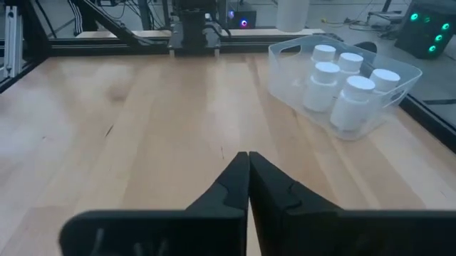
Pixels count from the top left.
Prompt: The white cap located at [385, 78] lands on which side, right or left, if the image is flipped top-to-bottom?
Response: right

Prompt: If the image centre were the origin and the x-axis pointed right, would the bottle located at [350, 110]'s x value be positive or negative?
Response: positive

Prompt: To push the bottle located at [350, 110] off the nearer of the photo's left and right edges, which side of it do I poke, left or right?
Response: left

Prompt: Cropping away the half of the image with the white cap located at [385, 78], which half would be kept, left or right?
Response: left

